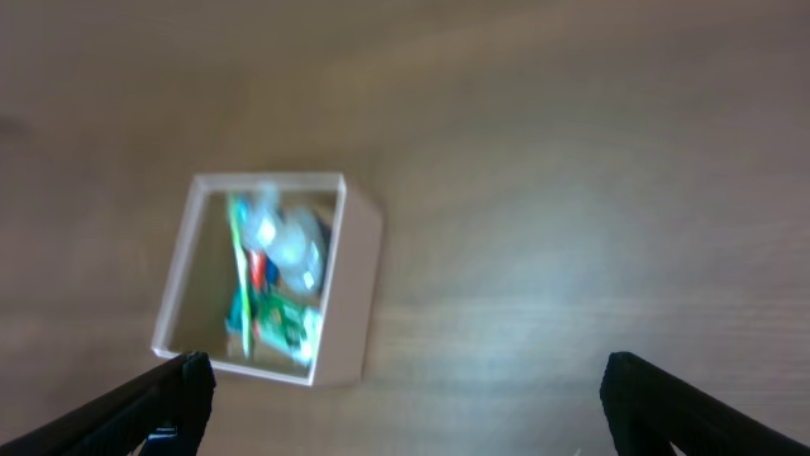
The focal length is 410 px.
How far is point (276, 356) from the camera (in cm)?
48.5
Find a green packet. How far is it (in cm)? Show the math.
Position in the image: (287, 321)
Endpoints: (276, 347), (299, 304)
Apparent size = √((299 − 276)² + (347 − 304)²) = 49 px
Physical size ≈ 5.4 cm
Distance from the camera = focal length × physical size / apparent size = 410 × 5.4 / 49 = 45.2 cm
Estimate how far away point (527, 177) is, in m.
0.453
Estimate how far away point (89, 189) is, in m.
0.700
